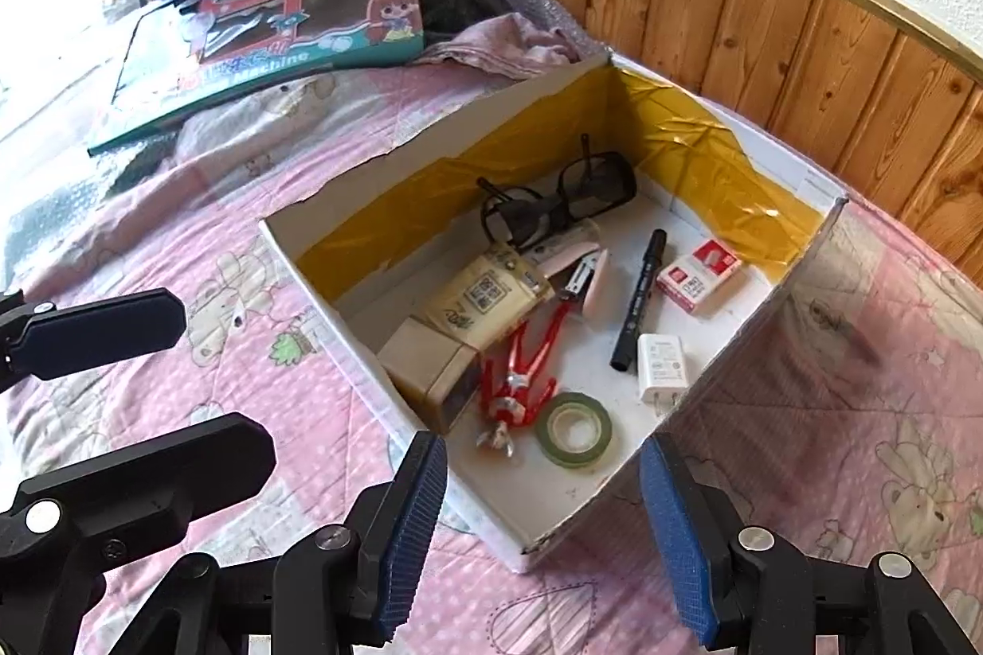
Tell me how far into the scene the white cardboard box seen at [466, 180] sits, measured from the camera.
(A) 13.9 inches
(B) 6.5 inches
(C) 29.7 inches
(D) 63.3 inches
A
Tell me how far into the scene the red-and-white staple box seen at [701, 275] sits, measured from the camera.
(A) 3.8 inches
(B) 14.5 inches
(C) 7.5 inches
B
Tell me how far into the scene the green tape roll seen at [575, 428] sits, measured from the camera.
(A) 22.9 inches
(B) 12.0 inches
B
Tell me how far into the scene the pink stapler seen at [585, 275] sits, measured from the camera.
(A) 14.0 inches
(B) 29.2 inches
A
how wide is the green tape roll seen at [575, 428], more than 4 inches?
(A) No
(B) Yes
A
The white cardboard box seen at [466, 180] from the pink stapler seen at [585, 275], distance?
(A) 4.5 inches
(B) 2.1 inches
A
